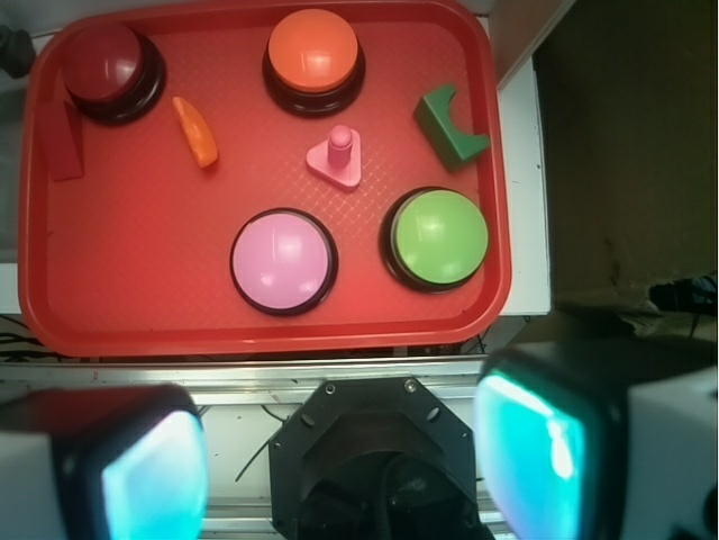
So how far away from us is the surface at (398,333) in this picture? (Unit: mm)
289mm.
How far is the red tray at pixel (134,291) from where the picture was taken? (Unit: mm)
293mm.
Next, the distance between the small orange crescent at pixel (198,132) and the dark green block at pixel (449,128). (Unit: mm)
198mm.
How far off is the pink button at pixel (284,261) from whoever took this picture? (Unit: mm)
263mm.
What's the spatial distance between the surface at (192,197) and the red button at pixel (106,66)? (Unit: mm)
120mm.
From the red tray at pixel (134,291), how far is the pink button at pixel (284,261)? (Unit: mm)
132mm.
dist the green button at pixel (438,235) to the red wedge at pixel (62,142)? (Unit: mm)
315mm.
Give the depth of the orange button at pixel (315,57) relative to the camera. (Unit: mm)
274mm.
